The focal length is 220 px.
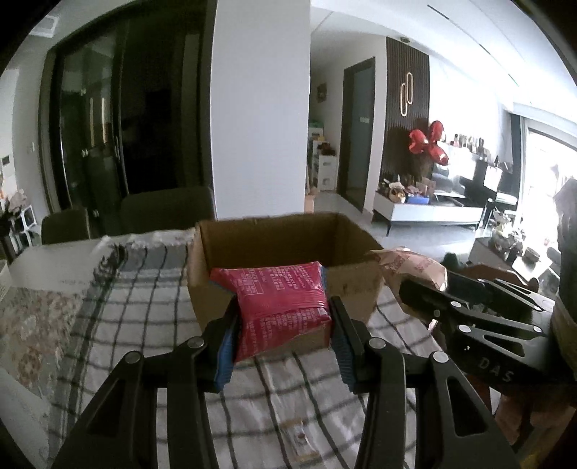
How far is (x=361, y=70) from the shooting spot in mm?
2210

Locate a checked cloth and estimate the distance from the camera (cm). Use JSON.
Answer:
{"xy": [144, 314], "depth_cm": 33.2}

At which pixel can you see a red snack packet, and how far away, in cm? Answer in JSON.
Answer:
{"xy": [281, 301], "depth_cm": 9.3}

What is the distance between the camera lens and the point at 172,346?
284 millimetres

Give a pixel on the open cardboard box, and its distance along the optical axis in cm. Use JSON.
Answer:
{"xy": [274, 235], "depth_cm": 34.7}

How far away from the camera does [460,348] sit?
72 millimetres

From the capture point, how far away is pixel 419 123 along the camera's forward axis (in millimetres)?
1974

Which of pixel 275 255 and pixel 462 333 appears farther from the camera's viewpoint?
pixel 275 255

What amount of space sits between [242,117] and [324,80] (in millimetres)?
3286

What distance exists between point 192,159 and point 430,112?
267.7cm

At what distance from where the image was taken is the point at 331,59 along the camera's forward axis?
2596 millimetres

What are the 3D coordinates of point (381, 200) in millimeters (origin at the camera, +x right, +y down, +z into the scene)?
(1044, -490, 2231)

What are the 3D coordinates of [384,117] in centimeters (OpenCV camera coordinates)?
(107.4, -139.4, 195.6)

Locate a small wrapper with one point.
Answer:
[298, 438]

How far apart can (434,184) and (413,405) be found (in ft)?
8.684

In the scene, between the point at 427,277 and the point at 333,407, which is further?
the point at 333,407

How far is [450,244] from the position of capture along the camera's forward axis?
83.73 inches

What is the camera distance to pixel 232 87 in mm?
1023

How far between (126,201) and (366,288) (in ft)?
2.571

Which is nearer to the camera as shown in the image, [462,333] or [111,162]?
[462,333]

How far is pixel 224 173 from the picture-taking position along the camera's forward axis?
1281 millimetres
